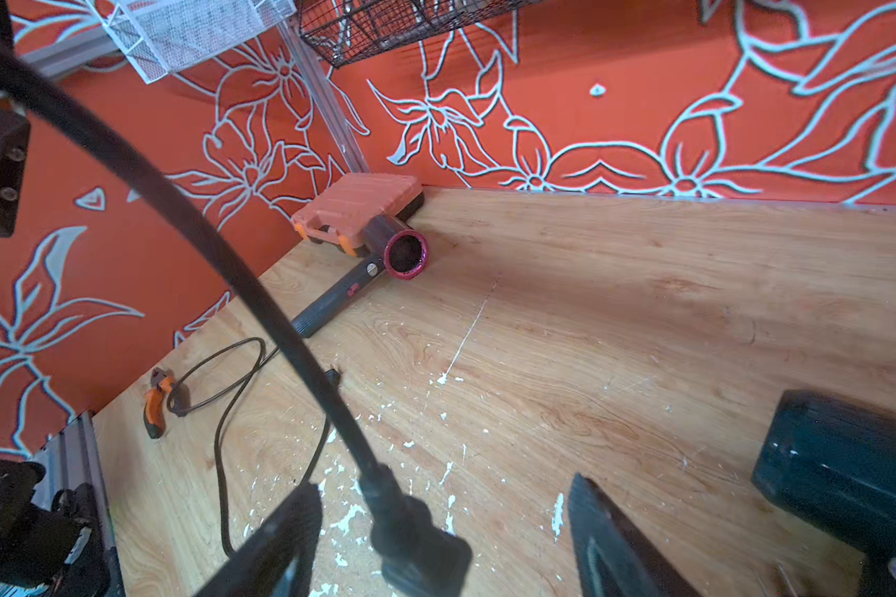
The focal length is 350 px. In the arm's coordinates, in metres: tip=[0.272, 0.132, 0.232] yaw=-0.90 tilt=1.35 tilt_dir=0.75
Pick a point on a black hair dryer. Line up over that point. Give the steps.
Black hair dryer: at (856, 471)
Where the gripper would land: (475, 537)
Offset right in the picture ≈ 0.182 m
Offset up in the picture ≈ 0.052 m
Picture right, in the arm's axes = (cos(yaw), sin(yaw)) = (cos(-0.90), sin(-0.90)) = (0.622, -0.783)
Picture up, in the arm's axes = (-sin(yaw), cos(yaw)) = (0.783, 0.622)
Move = offset right × picture right + offset up × picture up = 0.182 × (0.622, -0.783) + 0.052 × (0.783, 0.622) = (0.154, -0.110) m
New position = tip + move = (0.272, 0.132) + (0.154, -0.110) = (0.426, 0.022) m
Distance to move = √(0.154² + (-0.110)²) = 0.189 m
Lined up already (within 0.02 m)? 0.189 ≥ 0.02, so no
